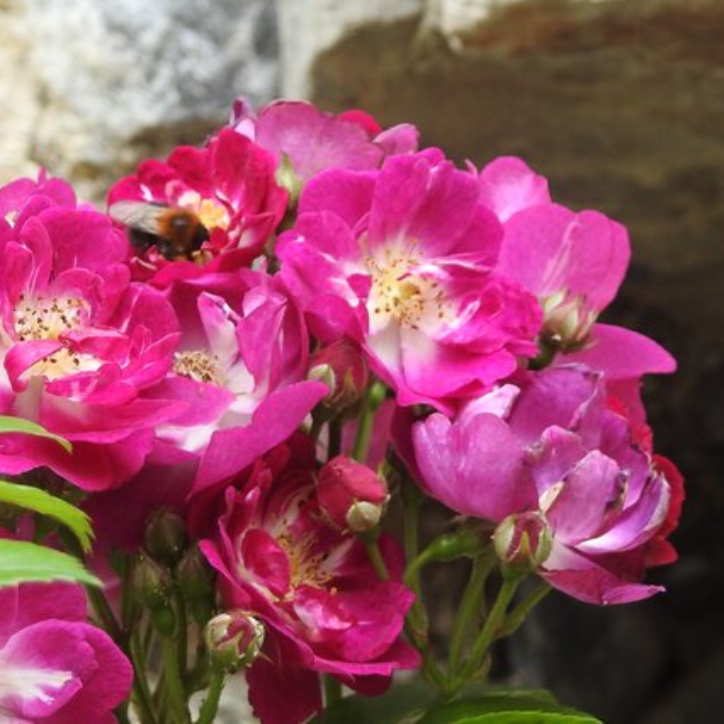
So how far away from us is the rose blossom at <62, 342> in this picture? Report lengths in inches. About 14.8 in
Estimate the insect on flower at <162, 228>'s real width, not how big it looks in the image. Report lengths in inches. About 0.3 in
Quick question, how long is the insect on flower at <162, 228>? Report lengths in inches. About 0.6 in
